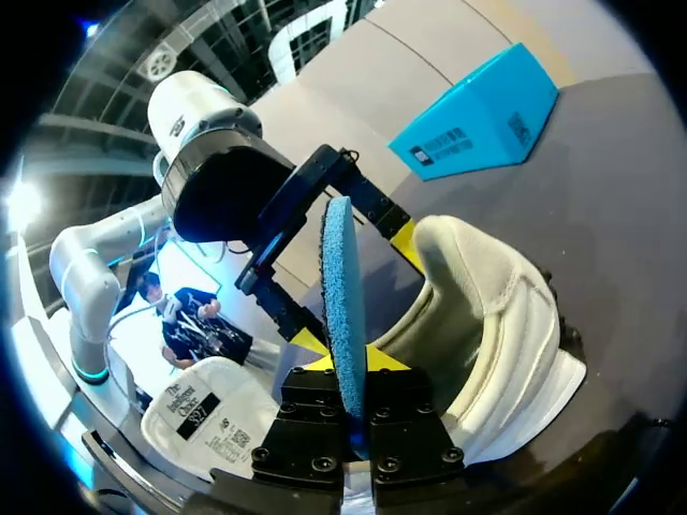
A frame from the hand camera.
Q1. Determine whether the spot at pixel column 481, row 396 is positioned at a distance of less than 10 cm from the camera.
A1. Yes.

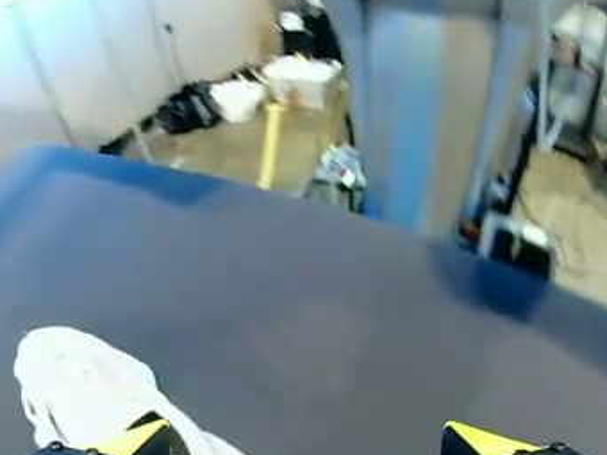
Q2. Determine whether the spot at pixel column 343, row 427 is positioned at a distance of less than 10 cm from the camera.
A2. No.

